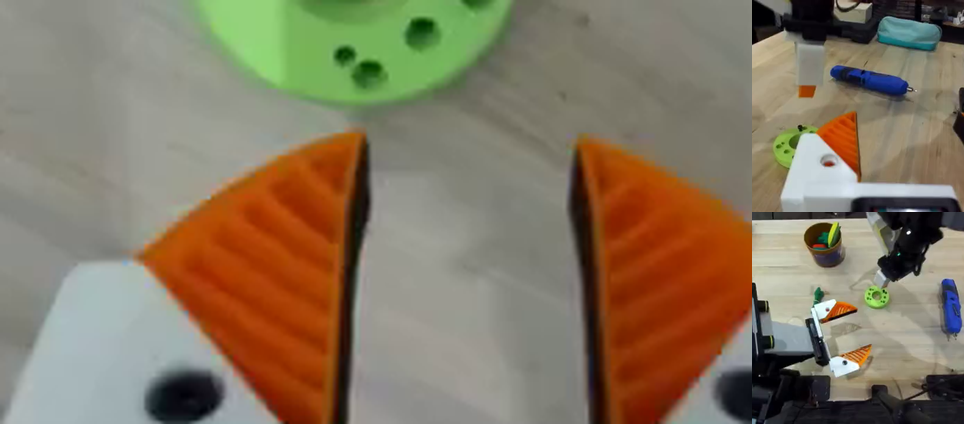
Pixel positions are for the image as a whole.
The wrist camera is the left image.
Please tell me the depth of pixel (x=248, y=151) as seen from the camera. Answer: About 31 cm.
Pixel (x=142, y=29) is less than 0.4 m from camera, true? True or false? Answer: True
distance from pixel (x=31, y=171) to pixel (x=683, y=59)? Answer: It's about 20 cm.
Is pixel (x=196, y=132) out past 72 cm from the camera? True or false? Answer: False
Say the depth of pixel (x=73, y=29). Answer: It's 29 cm away.
